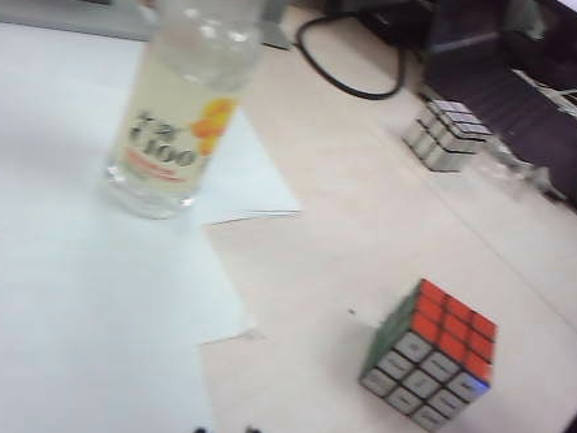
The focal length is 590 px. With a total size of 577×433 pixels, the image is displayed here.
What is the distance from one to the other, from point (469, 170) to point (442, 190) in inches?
3.59

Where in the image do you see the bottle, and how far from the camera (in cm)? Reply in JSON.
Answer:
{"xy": [190, 69], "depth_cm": 32.6}

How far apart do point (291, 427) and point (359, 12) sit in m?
0.75

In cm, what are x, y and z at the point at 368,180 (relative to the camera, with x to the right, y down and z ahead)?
(7.7, -3.5, 56.9)

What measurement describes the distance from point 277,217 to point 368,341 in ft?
0.39

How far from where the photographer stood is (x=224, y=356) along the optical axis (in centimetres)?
34.2

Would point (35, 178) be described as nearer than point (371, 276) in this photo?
Yes

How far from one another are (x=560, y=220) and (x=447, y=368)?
17.67 inches

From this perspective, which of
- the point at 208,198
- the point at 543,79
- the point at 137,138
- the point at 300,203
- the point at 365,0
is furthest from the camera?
the point at 543,79

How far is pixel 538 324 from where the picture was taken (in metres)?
0.53

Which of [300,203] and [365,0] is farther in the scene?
[365,0]

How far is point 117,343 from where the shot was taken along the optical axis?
316 millimetres

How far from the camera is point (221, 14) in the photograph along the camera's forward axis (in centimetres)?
31.6

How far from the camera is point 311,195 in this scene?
50.5cm

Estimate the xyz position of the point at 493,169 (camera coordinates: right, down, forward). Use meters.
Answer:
(0.251, -0.058, 0.725)

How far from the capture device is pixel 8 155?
0.38 meters

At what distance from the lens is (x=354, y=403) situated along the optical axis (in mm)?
364

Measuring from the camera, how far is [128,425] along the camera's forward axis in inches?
11.34
